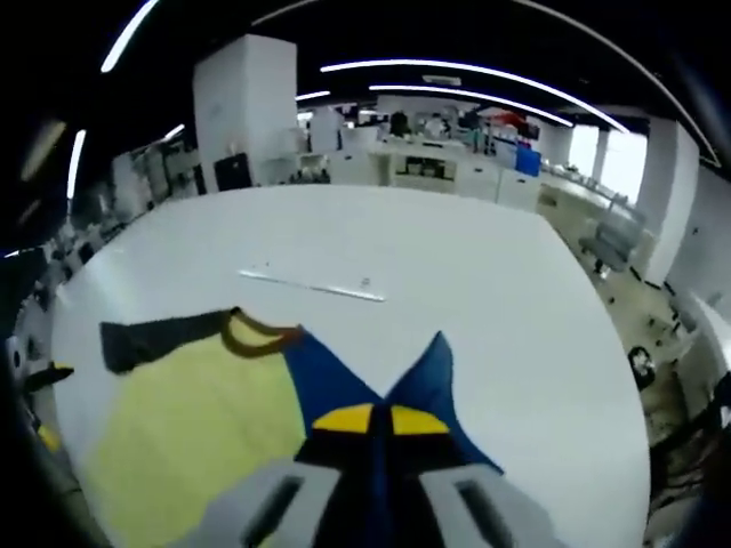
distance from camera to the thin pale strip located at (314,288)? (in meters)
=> 0.377 meters
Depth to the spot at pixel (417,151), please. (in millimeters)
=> 2026 millimeters
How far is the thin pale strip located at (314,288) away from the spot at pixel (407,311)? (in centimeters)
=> 15.2 centimeters
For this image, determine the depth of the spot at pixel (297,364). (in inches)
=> 10.2 inches
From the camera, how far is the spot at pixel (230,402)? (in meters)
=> 0.201 meters
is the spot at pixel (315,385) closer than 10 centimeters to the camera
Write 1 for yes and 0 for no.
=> 0
